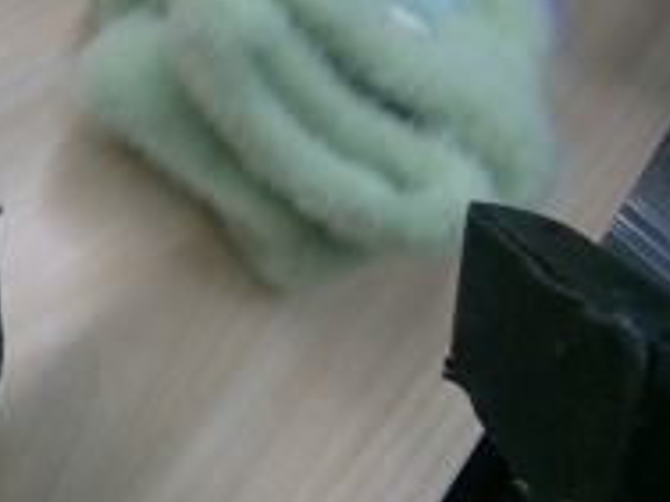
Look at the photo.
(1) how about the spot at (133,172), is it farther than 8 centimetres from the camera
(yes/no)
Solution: yes
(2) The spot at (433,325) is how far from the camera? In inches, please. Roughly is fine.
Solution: 7 inches
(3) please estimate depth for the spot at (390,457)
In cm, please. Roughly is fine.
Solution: 15 centimetres
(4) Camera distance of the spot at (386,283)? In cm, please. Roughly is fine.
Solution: 17 centimetres
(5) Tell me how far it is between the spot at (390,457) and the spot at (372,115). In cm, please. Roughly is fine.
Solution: 6 centimetres
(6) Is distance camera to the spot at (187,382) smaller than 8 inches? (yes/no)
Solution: yes
